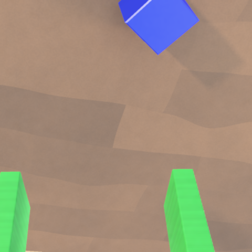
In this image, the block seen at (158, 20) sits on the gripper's right.
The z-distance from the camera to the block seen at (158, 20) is 5.7 in.
